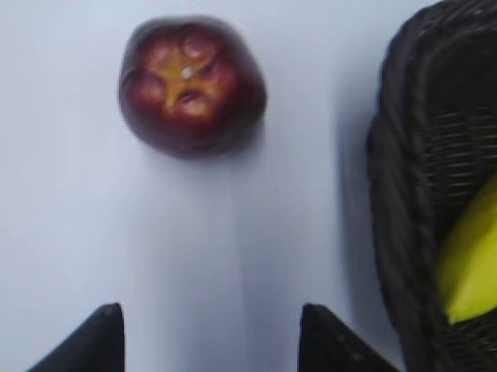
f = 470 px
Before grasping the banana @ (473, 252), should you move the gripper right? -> Yes
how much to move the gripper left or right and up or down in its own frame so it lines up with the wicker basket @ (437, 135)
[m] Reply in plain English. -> To line the gripper up with the wicker basket @ (437, 135) in its own frame, it should move 0.124 m to the right and 0.023 m up.
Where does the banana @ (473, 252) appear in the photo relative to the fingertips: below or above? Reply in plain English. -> In the photo, the banana @ (473, 252) is above the fingertips.
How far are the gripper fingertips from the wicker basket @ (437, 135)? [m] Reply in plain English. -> The gap from the gripper tips to the wicker basket @ (437, 135) is around 0.200 m.
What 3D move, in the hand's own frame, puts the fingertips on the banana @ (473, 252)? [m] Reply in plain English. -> In the end effector's own frame, reaching the banana @ (473, 252) takes a move of 0.136 m to the right, 0.031 m down and 0.120 m forward.
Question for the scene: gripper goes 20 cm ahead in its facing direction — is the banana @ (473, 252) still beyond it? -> No
